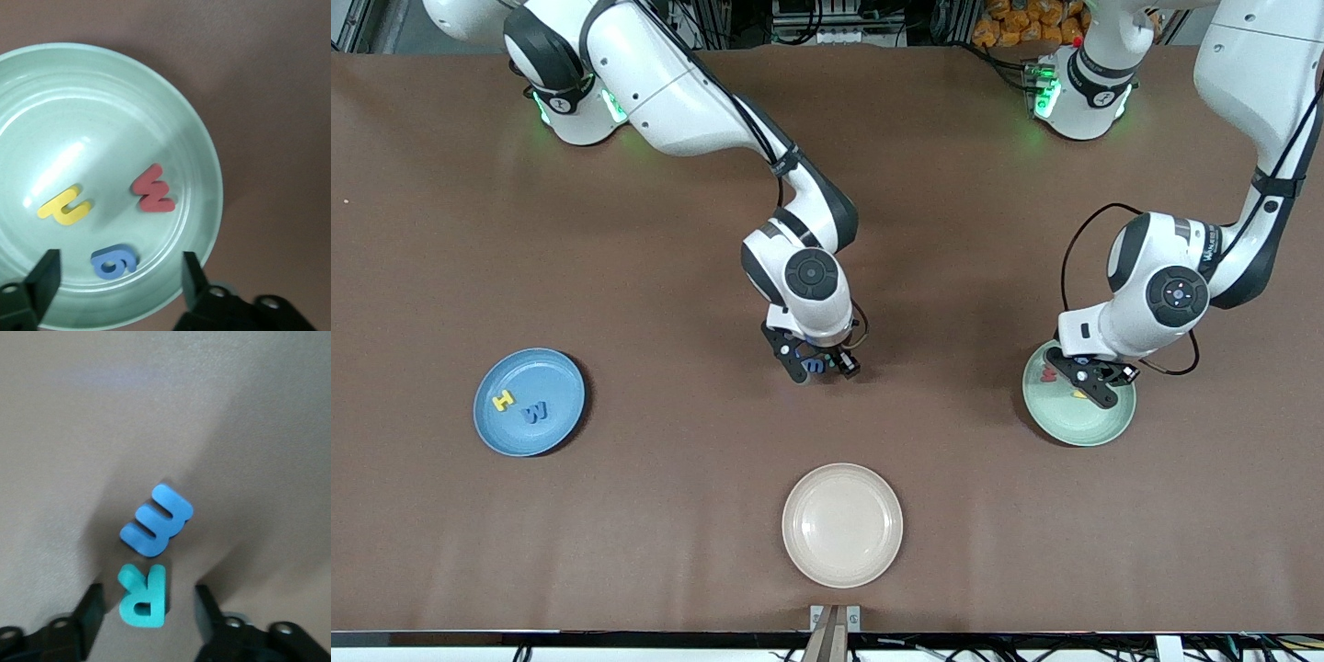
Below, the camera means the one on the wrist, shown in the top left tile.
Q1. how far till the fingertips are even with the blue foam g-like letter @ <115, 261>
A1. roughly 3.9 centimetres

